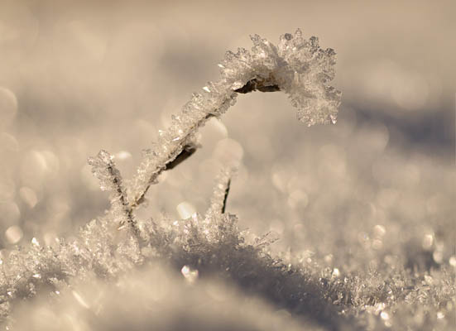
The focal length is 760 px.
Tell me if the frosted plant sprig at pixel (247, 77) is nearer to the camera than 11 in.
[A] No [B] Yes
B
Tell me the distance between the camera and the point at (154, 262).
[A] 5.0 in [B] 2.3 in
A
Find the distance between the point at (294, 59) and the camera.
[A] 3.7 in [B] 2.6 in [C] 5.3 in [D] 7.6 in
C
